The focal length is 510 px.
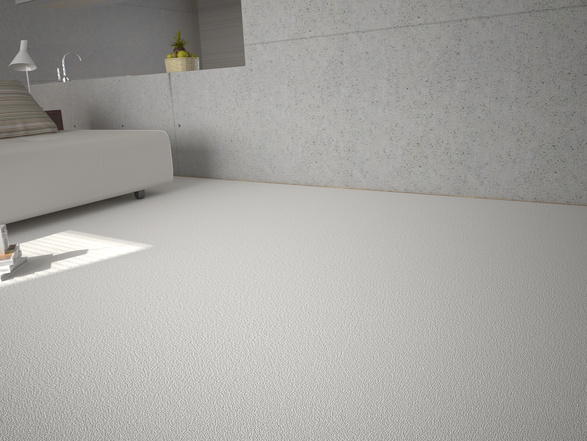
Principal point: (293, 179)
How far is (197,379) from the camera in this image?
1473 mm

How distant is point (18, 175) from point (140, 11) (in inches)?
249

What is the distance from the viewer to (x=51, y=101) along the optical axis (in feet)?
19.8

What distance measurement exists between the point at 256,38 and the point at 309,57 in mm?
545

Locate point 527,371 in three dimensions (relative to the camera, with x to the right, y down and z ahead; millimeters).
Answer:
(655, 536, 1418)

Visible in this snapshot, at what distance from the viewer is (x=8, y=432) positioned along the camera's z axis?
1.28 metres

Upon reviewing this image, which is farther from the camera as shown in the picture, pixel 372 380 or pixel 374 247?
pixel 374 247

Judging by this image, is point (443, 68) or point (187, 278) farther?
point (443, 68)

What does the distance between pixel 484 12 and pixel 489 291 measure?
2.04 metres

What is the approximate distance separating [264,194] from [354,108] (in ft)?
3.15

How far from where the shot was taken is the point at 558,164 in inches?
125

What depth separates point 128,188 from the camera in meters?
3.84

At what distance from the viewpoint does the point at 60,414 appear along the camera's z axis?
4.41ft

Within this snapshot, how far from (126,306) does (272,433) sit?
3.27ft

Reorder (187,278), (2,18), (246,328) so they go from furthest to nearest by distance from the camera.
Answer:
(2,18) → (187,278) → (246,328)

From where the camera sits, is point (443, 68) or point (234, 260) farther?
point (443, 68)

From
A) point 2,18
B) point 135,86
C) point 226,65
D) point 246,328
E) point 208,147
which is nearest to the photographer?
point 246,328

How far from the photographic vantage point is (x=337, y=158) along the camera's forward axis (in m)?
4.03

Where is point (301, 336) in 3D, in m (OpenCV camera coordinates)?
(0.03, 0.52, 1.69)

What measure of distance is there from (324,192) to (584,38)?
1.98 meters

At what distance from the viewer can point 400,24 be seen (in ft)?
11.7

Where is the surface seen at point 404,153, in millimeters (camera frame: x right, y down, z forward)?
(814, -197, 3718)

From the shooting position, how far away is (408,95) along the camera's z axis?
11.9 feet
